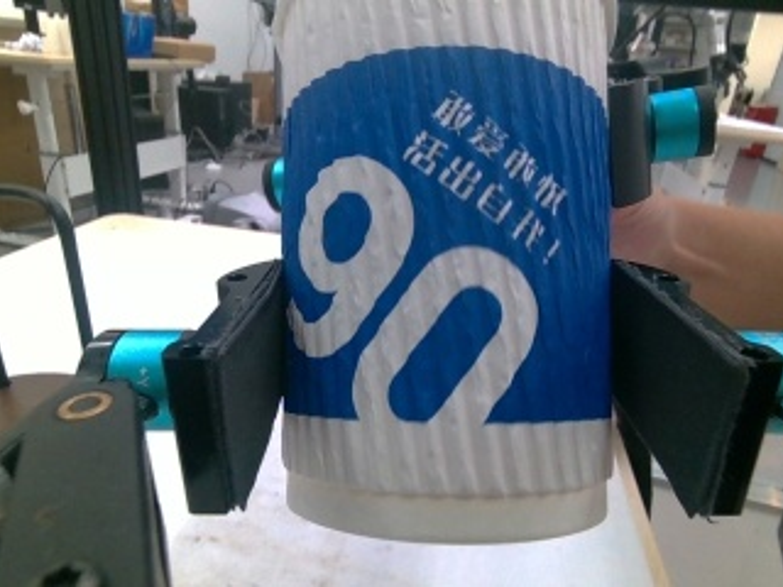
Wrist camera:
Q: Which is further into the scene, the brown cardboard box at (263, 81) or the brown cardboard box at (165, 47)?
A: brown cardboard box at (263, 81)
